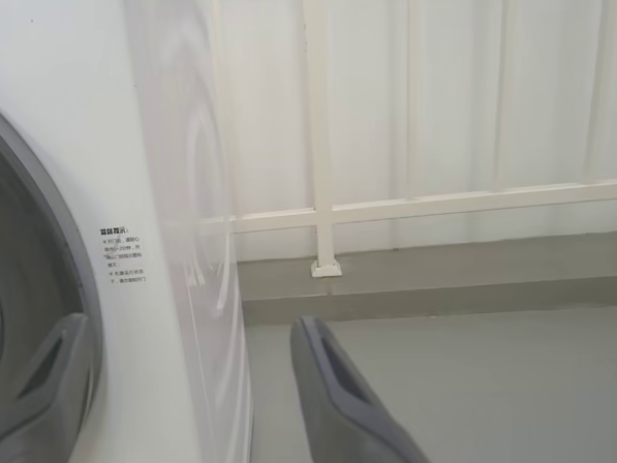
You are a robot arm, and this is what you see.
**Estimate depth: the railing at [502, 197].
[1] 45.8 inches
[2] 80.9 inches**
[1]

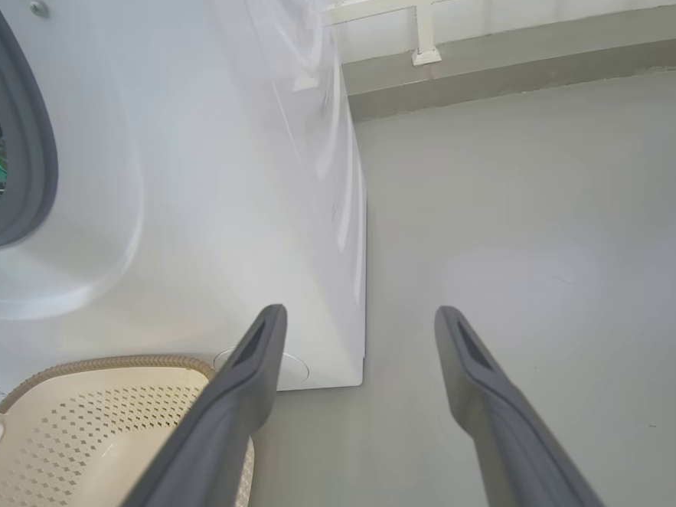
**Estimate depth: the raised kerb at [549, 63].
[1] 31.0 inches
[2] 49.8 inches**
[1]

